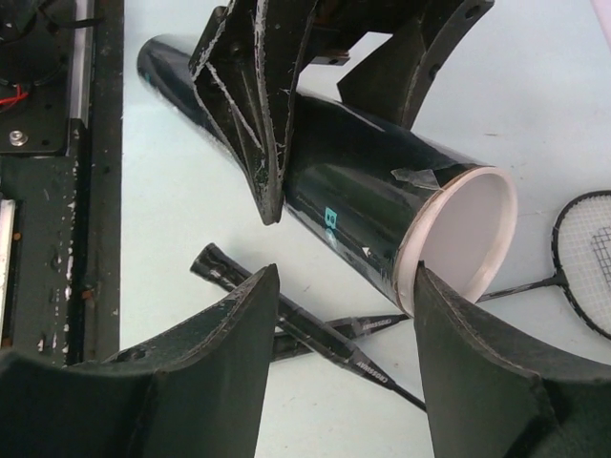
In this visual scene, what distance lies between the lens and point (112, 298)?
0.393 metres

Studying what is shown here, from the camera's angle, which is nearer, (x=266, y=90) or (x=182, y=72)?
(x=266, y=90)

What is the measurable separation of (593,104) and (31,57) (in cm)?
68.8

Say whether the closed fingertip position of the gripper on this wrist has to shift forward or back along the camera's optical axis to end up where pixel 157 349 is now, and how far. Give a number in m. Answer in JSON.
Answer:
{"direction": "back", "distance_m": 0.069}

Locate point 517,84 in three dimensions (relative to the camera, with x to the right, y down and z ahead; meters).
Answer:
(0.298, -0.203, 0.548)

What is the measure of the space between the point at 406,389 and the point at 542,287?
20.4 cm

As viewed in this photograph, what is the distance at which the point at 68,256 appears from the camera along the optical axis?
1.279 feet

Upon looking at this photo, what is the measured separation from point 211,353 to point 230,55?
14.7cm

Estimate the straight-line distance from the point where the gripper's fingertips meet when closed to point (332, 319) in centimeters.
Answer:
26.6

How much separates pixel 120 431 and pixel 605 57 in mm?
789

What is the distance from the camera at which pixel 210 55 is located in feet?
0.605

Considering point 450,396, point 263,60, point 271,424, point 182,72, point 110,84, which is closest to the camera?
point 450,396

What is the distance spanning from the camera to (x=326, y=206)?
0.168 metres

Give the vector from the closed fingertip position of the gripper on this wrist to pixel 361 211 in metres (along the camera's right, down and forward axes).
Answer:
(0.007, -0.024, 0.003)

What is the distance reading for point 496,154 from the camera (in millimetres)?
502

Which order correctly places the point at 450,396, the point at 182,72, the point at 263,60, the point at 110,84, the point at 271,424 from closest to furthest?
the point at 450,396 < the point at 263,60 < the point at 182,72 < the point at 271,424 < the point at 110,84

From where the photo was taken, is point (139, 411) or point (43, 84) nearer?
point (139, 411)

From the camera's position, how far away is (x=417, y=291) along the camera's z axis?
5.22 inches

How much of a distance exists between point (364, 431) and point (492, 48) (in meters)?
0.530

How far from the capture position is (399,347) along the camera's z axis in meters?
0.404

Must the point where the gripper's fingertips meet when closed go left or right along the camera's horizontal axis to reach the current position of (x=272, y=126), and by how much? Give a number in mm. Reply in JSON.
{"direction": "left", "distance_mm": 27}

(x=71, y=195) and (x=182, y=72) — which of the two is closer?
(x=182, y=72)

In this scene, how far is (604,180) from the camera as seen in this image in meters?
0.514

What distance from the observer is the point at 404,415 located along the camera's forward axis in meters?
0.383

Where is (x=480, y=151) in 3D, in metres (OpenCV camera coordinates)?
(0.221, -0.098, 0.499)

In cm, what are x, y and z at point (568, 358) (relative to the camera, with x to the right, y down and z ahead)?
(4.7, 2.3, 6.8)

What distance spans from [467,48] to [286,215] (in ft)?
1.194
